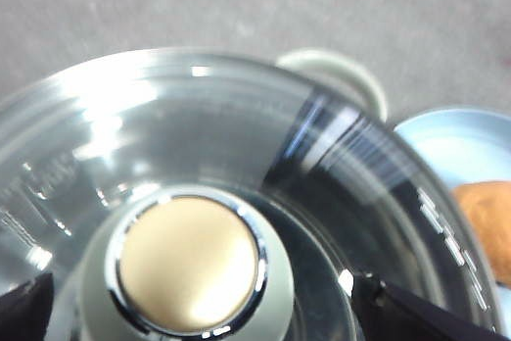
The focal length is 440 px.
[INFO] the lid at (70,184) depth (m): 0.229
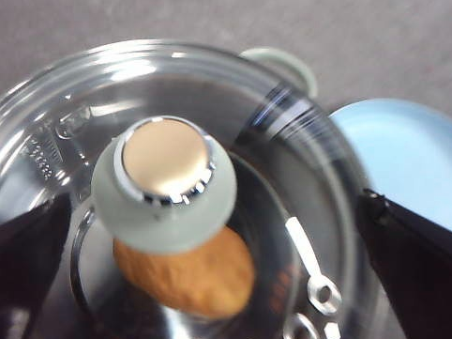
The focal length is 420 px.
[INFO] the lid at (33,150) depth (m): 0.273
